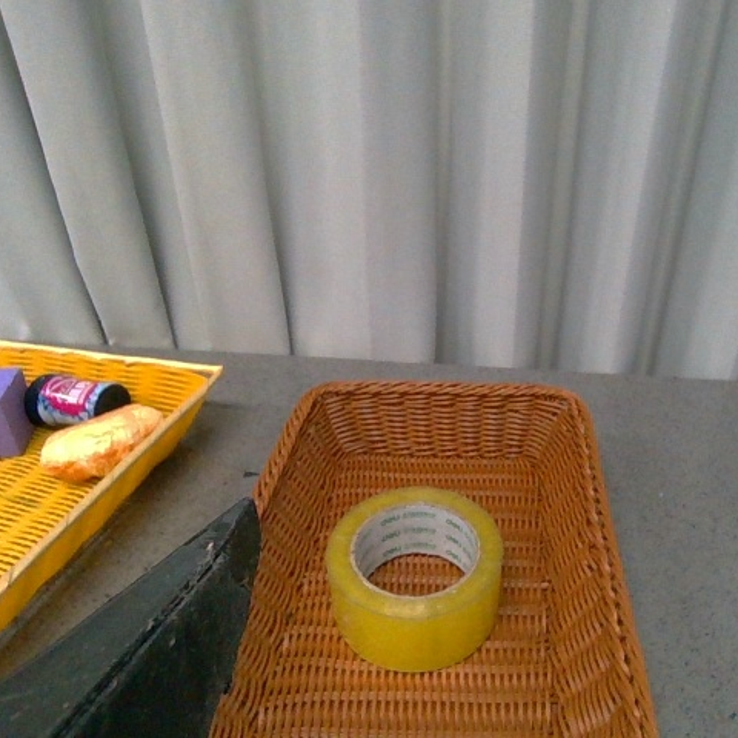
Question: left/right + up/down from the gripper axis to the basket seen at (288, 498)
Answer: Shift 126 mm to the left and 230 mm down.

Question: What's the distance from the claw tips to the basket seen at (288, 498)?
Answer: 372 mm in a straight line.

